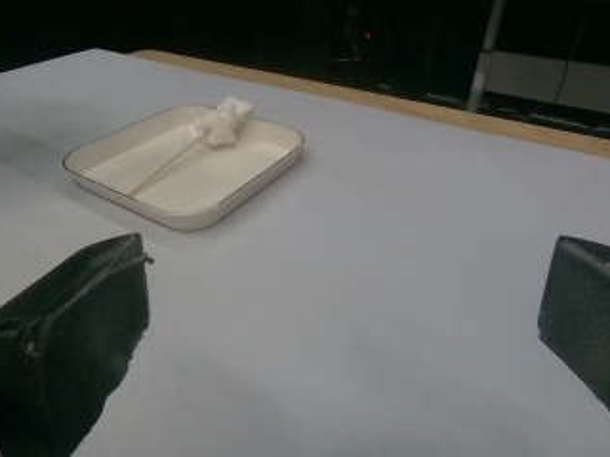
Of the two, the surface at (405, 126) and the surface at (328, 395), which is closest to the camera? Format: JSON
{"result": "surface at (328, 395)"}
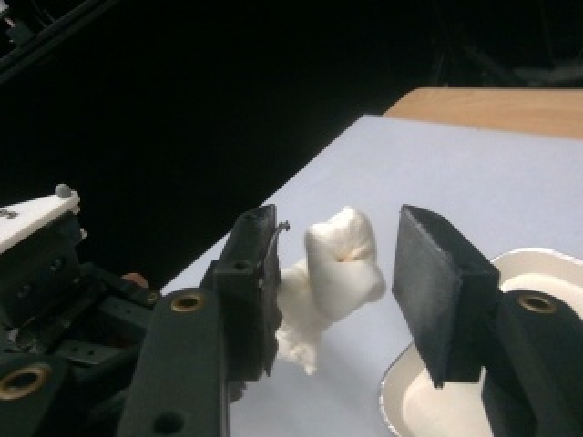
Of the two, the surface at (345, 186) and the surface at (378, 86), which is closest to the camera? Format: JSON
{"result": "surface at (345, 186)"}
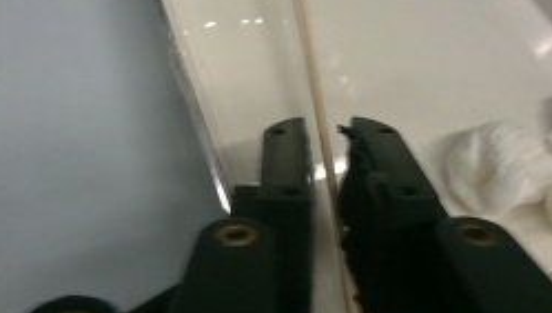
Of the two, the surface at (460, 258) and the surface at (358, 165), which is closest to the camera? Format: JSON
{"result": "surface at (460, 258)"}
